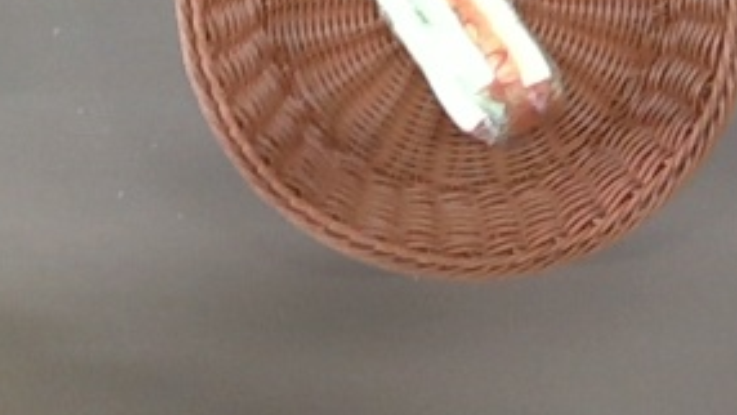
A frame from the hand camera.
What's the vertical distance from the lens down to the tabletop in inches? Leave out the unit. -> 22.2
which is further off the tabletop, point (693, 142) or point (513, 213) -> point (693, 142)
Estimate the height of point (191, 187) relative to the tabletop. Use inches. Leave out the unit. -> 0.0
